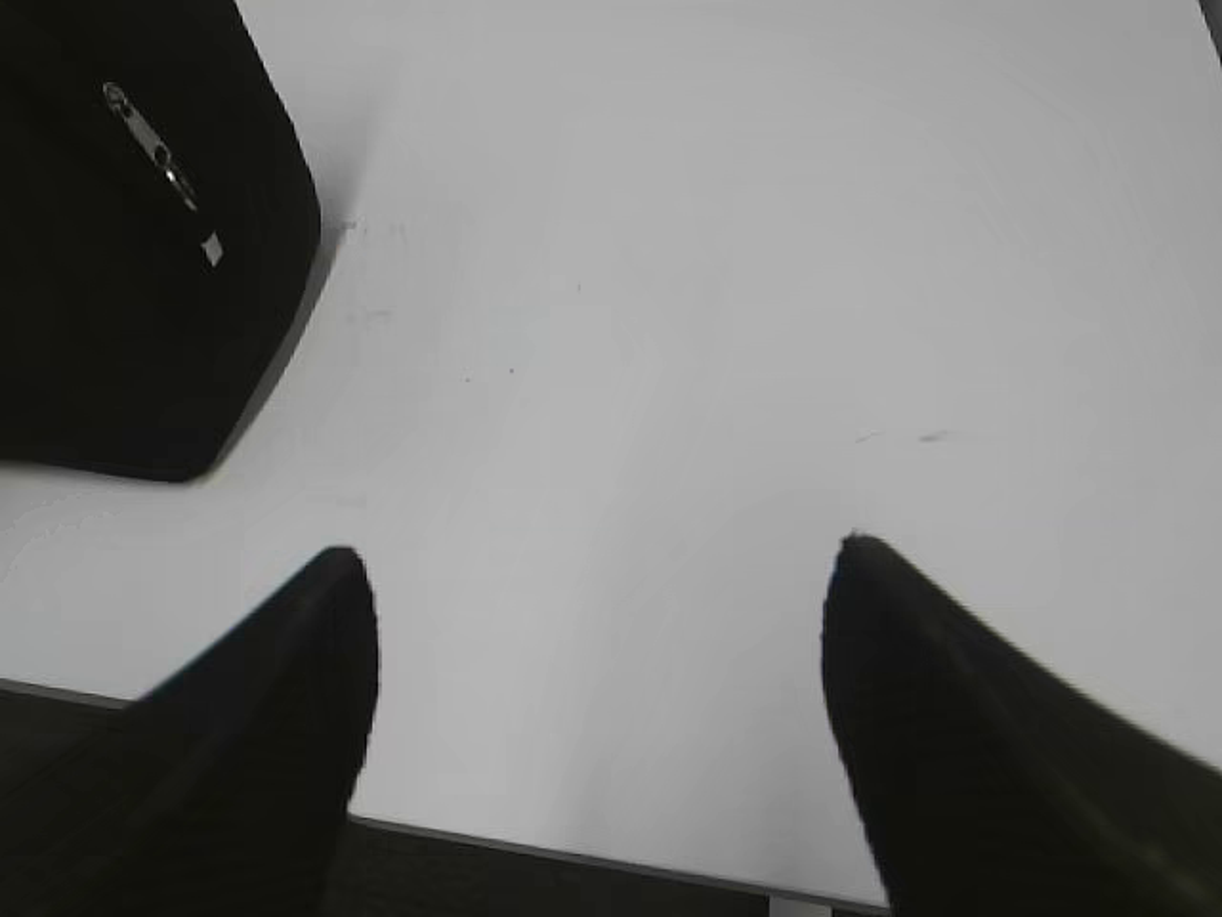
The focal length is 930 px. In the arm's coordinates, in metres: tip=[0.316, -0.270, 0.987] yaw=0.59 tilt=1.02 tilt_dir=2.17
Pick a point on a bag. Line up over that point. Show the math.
Bag: at (159, 224)
Going straight down, the gripper lands at: (604, 887)
Gap right in the image ≈ -0.161 m
Gap up in the image ≈ 0.209 m
Image right, in the arm's axes = (cos(yaw), sin(yaw)) = (cos(0.59), sin(0.59)) = (0.831, 0.556)
Image up, in the arm's axes = (-sin(yaw), cos(yaw)) = (-0.556, 0.831)
Move = gap right * image right + gap up * image up = -0.161 * (0.831, 0.556) + 0.209 * (-0.556, 0.831) = (-0.250, 0.084) m
New position = tip + move = (0.316, -0.270) + (-0.250, 0.084) = (0.066, -0.186) m
Distance to move = sqrt((-0.250)^2 + 0.084^2) = 0.264 m
Lined up already (within 0.02 m)? 0.264 >= 0.02, so no
